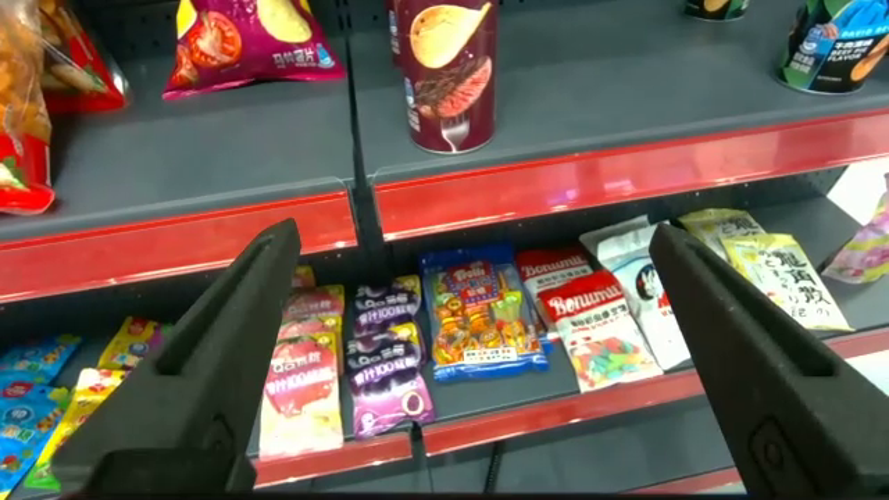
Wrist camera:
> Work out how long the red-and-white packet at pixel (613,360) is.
16.4 cm
